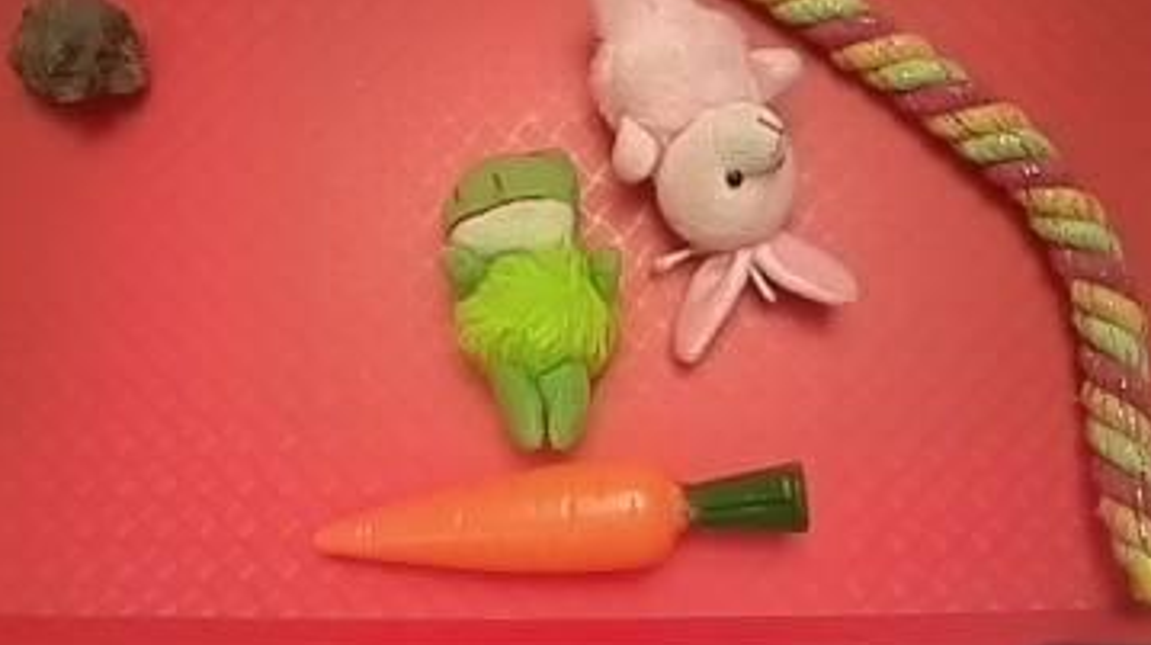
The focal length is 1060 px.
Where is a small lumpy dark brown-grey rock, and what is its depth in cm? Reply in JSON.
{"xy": [78, 43], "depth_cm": 27.9}
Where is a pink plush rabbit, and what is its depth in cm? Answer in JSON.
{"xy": [697, 142], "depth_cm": 27.0}
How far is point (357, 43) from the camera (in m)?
0.302
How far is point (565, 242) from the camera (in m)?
0.270
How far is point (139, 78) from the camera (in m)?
0.293
